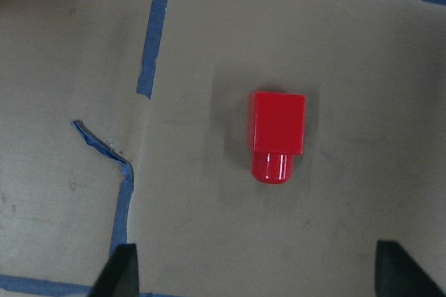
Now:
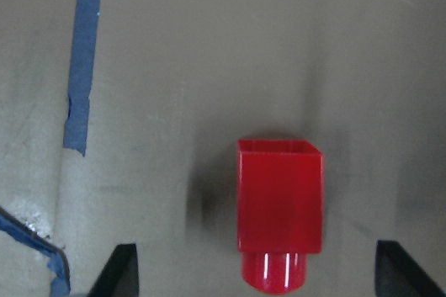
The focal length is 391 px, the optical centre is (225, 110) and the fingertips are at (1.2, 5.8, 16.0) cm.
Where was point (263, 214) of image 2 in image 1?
[268, 128]
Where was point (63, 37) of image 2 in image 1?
[142, 22]
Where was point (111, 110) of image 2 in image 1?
[169, 70]
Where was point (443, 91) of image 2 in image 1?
[375, 70]
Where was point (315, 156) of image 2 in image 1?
[300, 95]
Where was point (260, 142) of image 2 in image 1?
[267, 90]
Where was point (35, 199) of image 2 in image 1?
[115, 127]
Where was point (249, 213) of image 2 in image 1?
[260, 127]
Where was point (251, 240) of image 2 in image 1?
[261, 144]
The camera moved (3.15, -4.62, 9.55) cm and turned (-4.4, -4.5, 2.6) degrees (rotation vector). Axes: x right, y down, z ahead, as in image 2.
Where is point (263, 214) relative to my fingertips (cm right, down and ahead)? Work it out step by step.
In image 1: (268, 128)
Lens distortion: small
With the camera's turn undone = (268, 128) rotated by (4.4, 4.5, -2.6) degrees = (299, 95)
Parallax in y = 95 - 214 = -119 px
Pixels from centre = 95 - 110 = -15 px
Depth = (focal length * move down - pixels from centre * move ahead) / parallax = (391 * (-4.62) - (-15) * 9.55) / (-119) = (-1806.42 - (-143.25)) / (-119) = -1663.17 / (-119) = 14.0 cm
Right of the camera = (x - centre x) * depth / focal length = (263 - 225) * 14.0 / 391 = 1.4 cm
Down from the camera = (y - centre y) * depth / focal length = (214 - 110) * 14.0 / 391 = 3.7 cm
Offset = (right, down, depth) - fingertips = (1.4, 3.7, 14.0) - (1.2, 5.8, 16.0) = (0.2, -2.1, -2.0) cm
Would the fingertips close on that exact spot? no
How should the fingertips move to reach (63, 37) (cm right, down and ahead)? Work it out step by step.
In image 1: (142, 22)
Lens distortion: small
With the camera's turn undone = (142, 22) rotated by (4.4, 4.5, -2.6) degrees = (168, -5)
Parallax in x = 168 - 63 = 105 px
Pixels from centre = 168 - 225 = -57 px
Depth = (focal length * move right - pixels from centre * move ahead) / parallax = (391 * 3.15 - (-57) * 9.55) / 105 = (1231.65 - (-544.35)) / 105 = 1776 / 105 = 16.9 cm
Right of the camera = (x - centre x) * depth / focal length = (63 - 225) * 16.9 / 391 = -7.0 cm
Down from the camera = (y - centre y) * depth / focal length = (37 - 110) * 16.9 / 391 = -3.2 cm
Offset = (right, down, depth) - fingertips = (-7.0, -3.2, 16.9) - (1.2, 5.8, 16.0) = (-8.2, -9.0, 0.9) cm
Would the fingertips close on that exact spot? no
